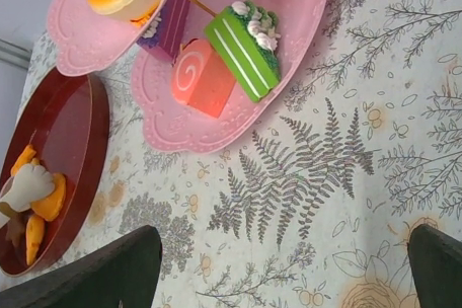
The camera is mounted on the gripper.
depth of the pastry near <242, 33>: 33.3 cm
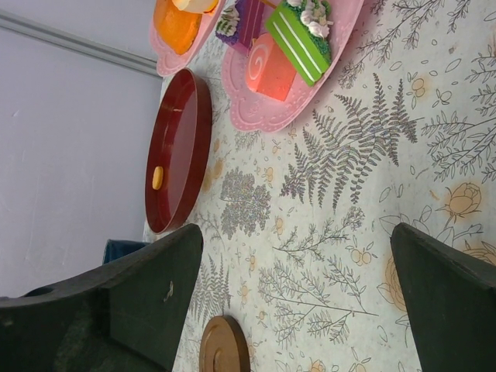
depth of the orange pastry near <177, 23>: 28.6 cm
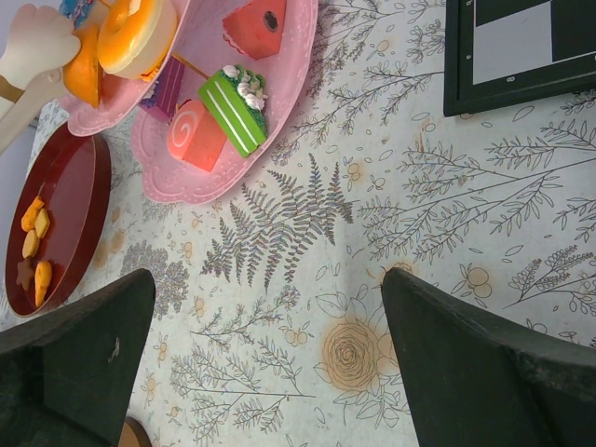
depth of the pastry near <139, 28>: 25.8 cm
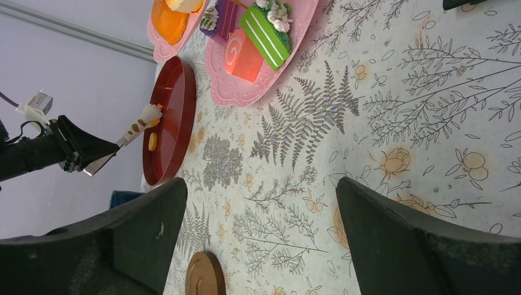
depth of the orange pastry near <169, 19>: 28.4 cm
